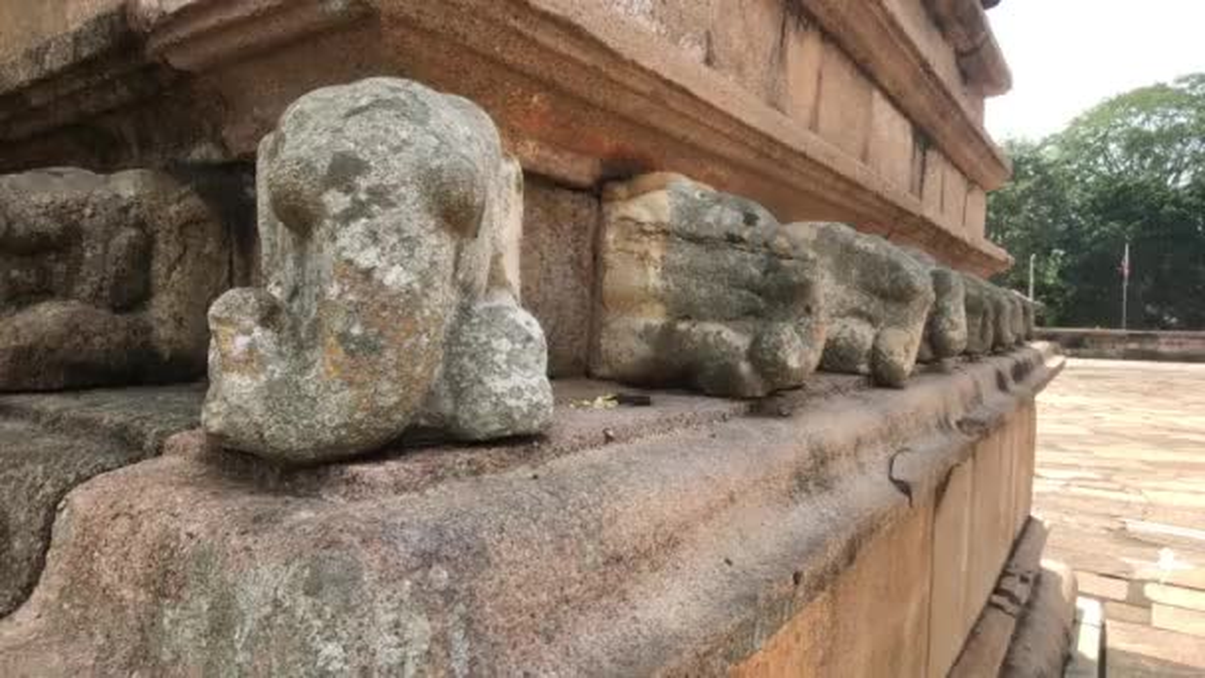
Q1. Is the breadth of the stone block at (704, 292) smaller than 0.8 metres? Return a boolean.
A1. True

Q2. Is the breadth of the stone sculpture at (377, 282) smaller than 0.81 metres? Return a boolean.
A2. True

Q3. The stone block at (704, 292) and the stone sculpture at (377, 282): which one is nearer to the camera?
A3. The stone sculpture.

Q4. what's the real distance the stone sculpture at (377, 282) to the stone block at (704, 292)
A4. About 0.624 metres.

